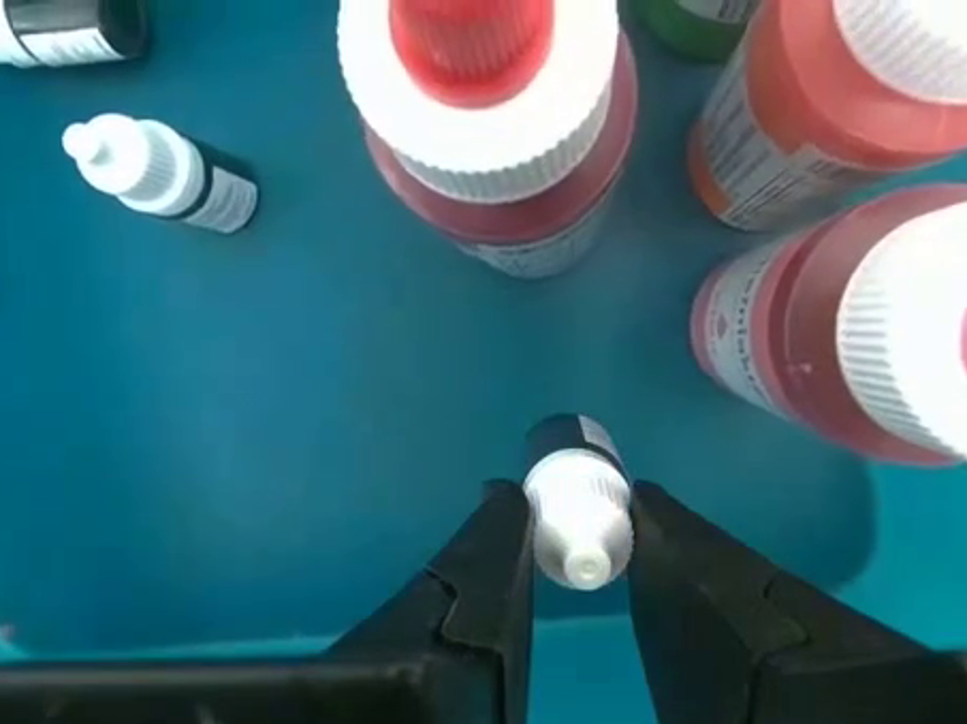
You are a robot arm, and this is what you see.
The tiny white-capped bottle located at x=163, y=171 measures 1.7 cm across.
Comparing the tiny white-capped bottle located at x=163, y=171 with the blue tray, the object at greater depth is the blue tray.
